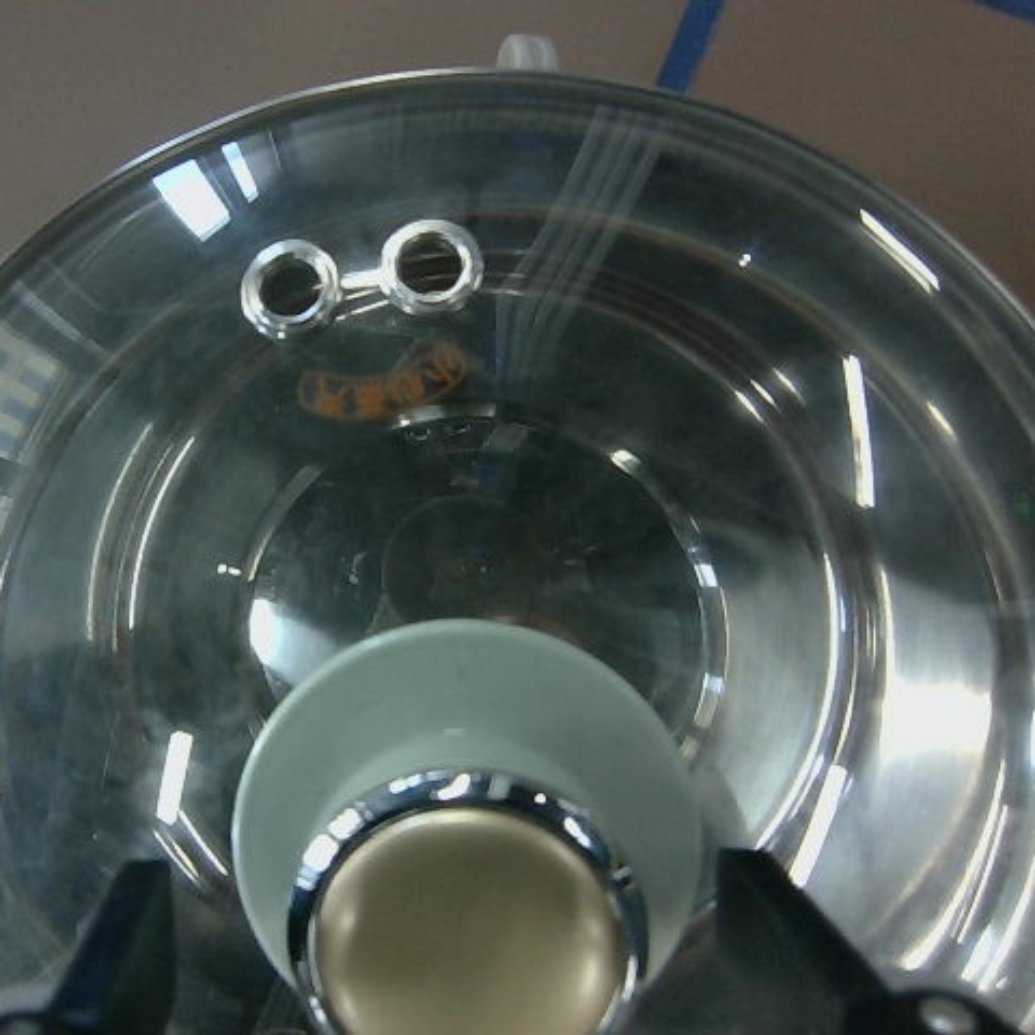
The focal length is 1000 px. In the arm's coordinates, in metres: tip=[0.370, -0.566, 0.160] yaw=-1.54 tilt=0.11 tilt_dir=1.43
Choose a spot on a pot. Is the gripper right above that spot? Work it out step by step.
Pot: pixel (527, 451)
Spot straight below the gripper: (438, 885)
Error right in the image ≈ 0.020 m
Error up in the image ≈ 0.068 m
Image right, in the arm's axes = (cos(yaw), sin(yaw)) = (cos(-1.54), sin(-1.54)) = (0.031, -1.000)
Image up, in the arm's axes = (-sin(yaw), cos(yaw)) = (1.000, 0.031)
Move = error right * image right + error up * image up = 0.020 * (0.031, -1.000) + 0.068 * (1.000, 0.031) = (0.069, -0.018) m
Goal = tip + move = (0.370, -0.566) + (0.069, -0.018) = (0.439, -0.584) m
Length of the move = sqrt(0.069^2 + (-0.018)^2) = 0.071 m
Lined up (within 0.02 m)? 0.071 >= 0.02, so no
